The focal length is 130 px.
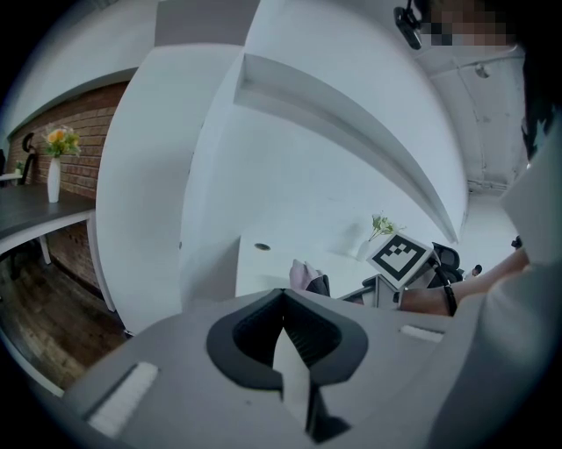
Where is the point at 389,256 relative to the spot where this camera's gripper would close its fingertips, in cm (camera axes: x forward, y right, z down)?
(3.9, 14.2, -0.8)

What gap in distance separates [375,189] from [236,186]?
800 millimetres

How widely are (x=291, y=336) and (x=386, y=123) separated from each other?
87.4cm

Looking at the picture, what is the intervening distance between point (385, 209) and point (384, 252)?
2.790 feet

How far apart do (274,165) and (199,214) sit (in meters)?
0.379

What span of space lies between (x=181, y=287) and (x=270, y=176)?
579 millimetres

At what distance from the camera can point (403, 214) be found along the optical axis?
33.04 inches

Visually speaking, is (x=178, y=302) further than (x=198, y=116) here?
Yes

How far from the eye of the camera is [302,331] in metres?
0.076

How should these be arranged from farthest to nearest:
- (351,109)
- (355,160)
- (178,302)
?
1. (355,160)
2. (351,109)
3. (178,302)

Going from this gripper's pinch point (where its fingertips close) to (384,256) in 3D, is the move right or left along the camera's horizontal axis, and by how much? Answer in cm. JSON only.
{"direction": "right", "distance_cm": 13.8}

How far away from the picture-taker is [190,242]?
44.5 cm

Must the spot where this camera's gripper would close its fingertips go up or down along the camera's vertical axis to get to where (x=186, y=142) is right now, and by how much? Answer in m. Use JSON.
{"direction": "up", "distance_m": 0.285}

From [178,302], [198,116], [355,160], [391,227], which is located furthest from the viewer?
[355,160]

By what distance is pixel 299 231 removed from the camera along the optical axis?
0.656 metres

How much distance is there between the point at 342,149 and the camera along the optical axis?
1.963 ft

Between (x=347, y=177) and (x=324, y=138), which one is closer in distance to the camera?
(x=324, y=138)

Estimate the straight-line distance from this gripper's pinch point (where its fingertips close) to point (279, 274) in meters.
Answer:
0.290

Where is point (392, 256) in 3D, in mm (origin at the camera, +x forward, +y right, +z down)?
(145, 154, 45)

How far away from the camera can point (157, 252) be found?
0.345 m

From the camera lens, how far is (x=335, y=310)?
0.226ft

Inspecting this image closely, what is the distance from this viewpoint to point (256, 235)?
0.612m

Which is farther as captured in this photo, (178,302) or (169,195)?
(178,302)

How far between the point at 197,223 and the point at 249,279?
0.339m

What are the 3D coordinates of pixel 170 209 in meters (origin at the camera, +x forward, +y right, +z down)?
(0.328, -0.324, -0.044)

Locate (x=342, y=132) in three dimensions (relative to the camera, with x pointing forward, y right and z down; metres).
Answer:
(0.575, 0.324, -0.476)

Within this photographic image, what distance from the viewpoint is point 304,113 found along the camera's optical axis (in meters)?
0.514
